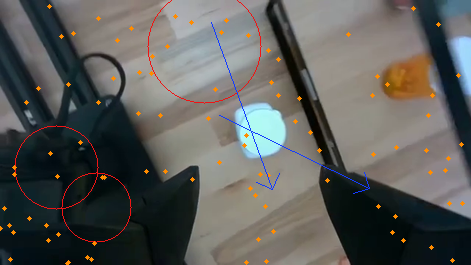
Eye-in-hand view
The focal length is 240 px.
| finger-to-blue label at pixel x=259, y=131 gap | 3.6 in |
